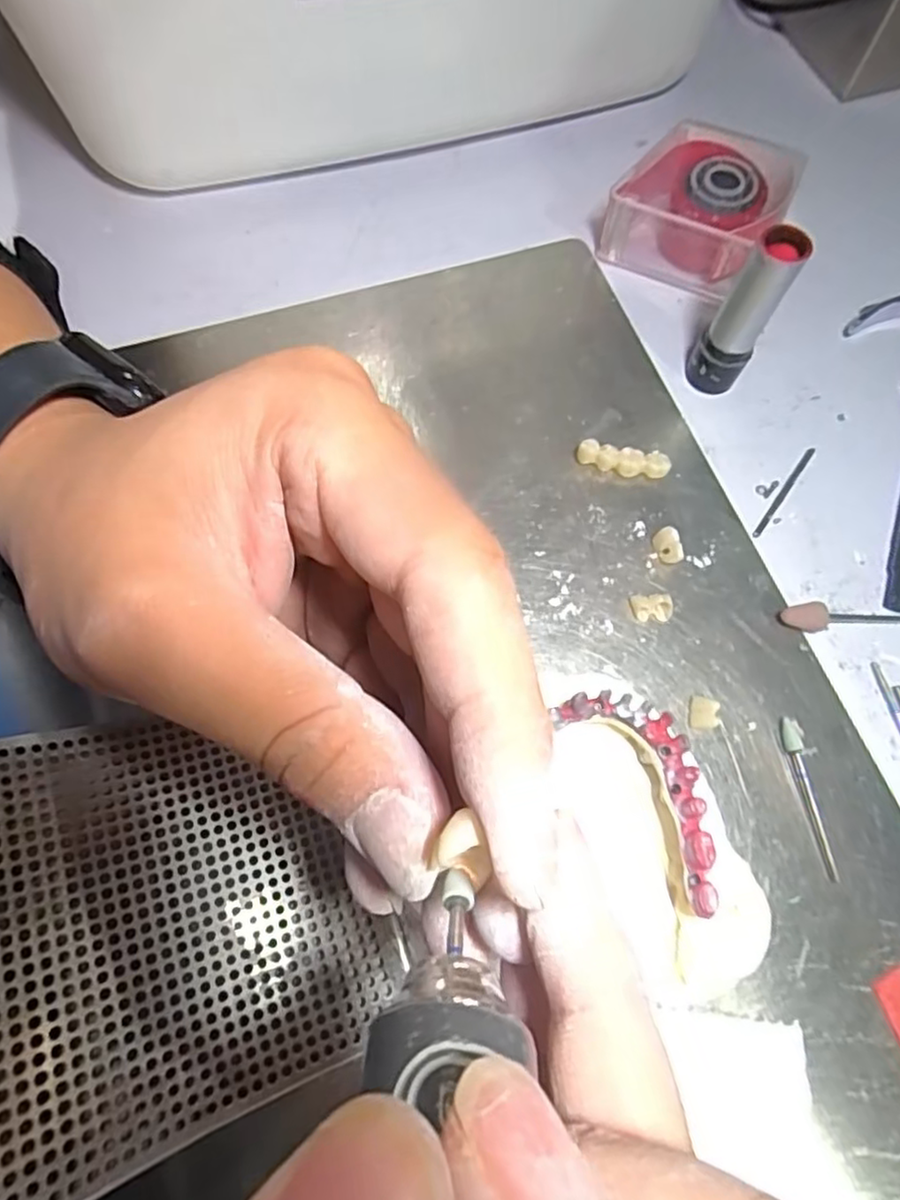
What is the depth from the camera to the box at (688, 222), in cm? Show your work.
Edge pixels: (632, 166), (782, 221)
Physical span across the view: about 6.3 cm
Span in the image = sqrt((782 - 632)^2 + (221 - 166)^2) = 160 px
Focal length: about 650 px
Depth = focal length * physical span / span in the image = 650 * 6.3 / 160 = 25.6 cm
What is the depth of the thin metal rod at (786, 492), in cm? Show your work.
Edge pixels: (811, 447), (754, 539)
Physical span across the view: about 3.8 cm
Span in the image = sqrt((811 - 754)^2 + (539 - 447)^2) = 108 px
Depth = focal length * physical span / span in the image = 650 * 3.8 / 108 = 22.9 cm
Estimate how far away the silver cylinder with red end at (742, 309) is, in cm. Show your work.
Edge pixels: (800, 228), (697, 391)
Physical span across the view: about 6.6 cm
Span in the image = sqrt((800 - 697)^2 + (391 - 228)^2) = 193 px
Depth = focal length * physical span / span in the image = 650 * 6.6 / 193 = 22.2 cm
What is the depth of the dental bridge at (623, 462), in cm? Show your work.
Edge pixels: (575, 452), (670, 471)
Physical span across the view: about 3.4 cm
Span in the image = sqrt((670 - 575)^2 + (471 - 452)^2) = 97 px
Depth = focal length * physical span / span in the image = 650 * 3.4 / 97 = 22.8 cm
